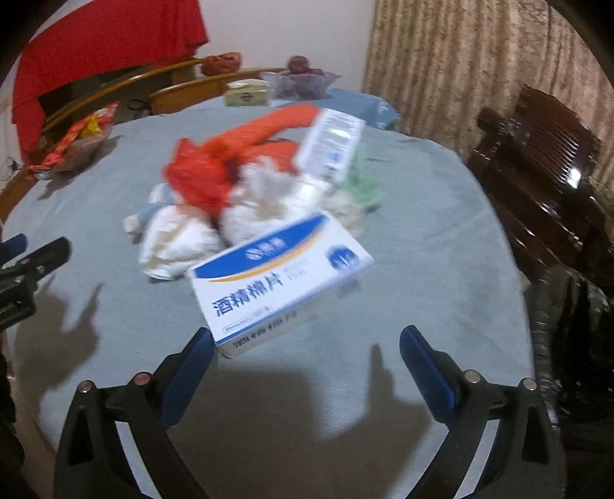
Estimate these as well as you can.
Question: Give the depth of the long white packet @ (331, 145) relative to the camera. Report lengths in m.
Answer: 0.217 m.

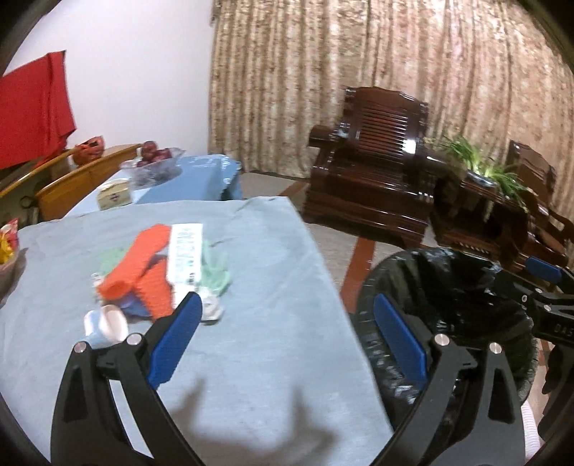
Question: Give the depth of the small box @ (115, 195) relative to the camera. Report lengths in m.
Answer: 0.496 m.

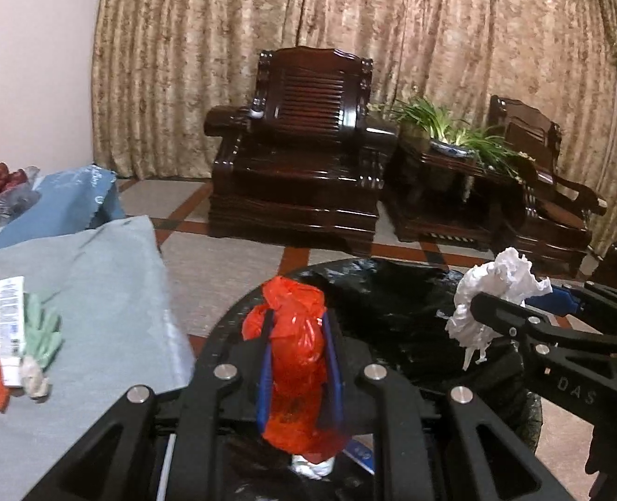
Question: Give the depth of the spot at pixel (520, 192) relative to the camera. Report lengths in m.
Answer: 1.263 m.

